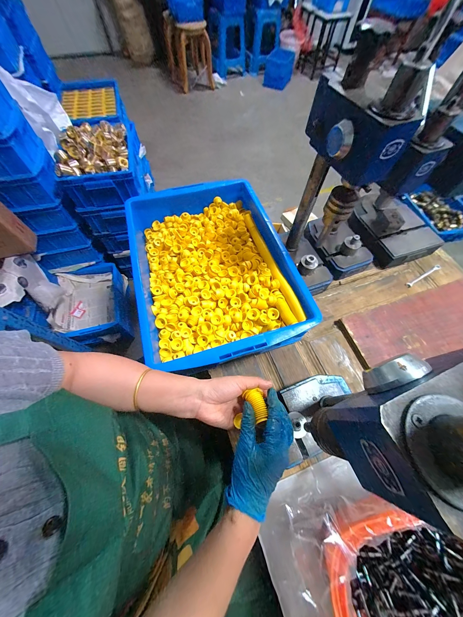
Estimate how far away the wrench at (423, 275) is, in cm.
61.5
